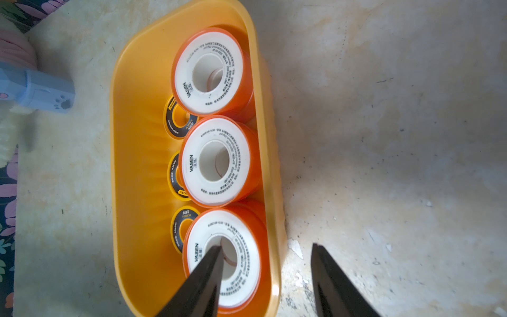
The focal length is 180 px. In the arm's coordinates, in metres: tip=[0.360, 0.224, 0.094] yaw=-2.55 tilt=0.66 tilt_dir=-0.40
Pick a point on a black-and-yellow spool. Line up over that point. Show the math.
Black-and-yellow spool: pixel (177, 188)
Going straight down, the gripper lands at: (271, 243)
Error right in the image: about -0.124 m
Error up in the image: about 0.023 m
Image right, in the arm's axes = (cos(yaw), sin(yaw)) = (cos(-2.55), sin(-2.55)) = (-0.830, -0.558)
Image up, in the arm's axes = (-sin(yaw), cos(yaw)) = (0.558, -0.830)
Move = error right * image right + error up * image up = -0.124 * (-0.830, -0.558) + 0.023 * (0.558, -0.830) = (0.116, 0.050) m
New position = tip + move = (0.360, 0.224) + (0.116, 0.050) = (0.476, 0.274) m
Distance to move = sqrt(0.116^2 + 0.050^2) = 0.126 m
Lined up before the move (within 0.02 m)? 0.126 >= 0.02, so no
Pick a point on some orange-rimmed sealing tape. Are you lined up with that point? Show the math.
Orange-rimmed sealing tape: pixel (212, 82)
Going straight down, the gripper lands at: (271, 243)
Error right in the image: about -0.066 m
Error up in the image: about 0.119 m
Image right, in the arm's axes = (cos(yaw), sin(yaw)) = (cos(-2.55), sin(-2.55)) = (-0.830, -0.558)
Image up, in the arm's axes = (-sin(yaw), cos(yaw)) = (0.558, -0.830)
Move = error right * image right + error up * image up = -0.066 * (-0.830, -0.558) + 0.119 * (0.558, -0.830) = (0.121, -0.062) m
New position = tip + move = (0.360, 0.224) + (0.121, -0.062) = (0.481, 0.162) m
Distance to move = sqrt(0.121^2 + (-0.062)^2) = 0.136 m
Lined up (within 0.02 m)? 0.136 >= 0.02, so no
